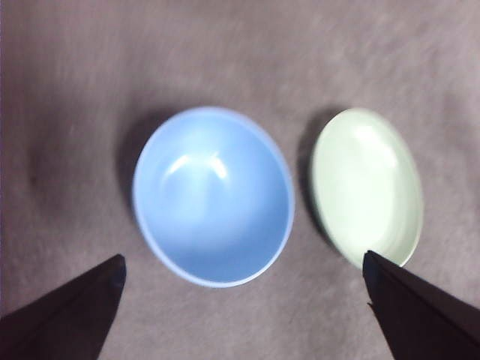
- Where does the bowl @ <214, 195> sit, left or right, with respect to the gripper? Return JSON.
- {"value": "left"}
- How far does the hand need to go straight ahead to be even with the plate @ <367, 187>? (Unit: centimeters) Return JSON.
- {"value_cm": 30.5}
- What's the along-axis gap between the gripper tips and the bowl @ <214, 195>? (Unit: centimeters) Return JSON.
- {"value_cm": 18.4}
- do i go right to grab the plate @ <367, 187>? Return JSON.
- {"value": true}
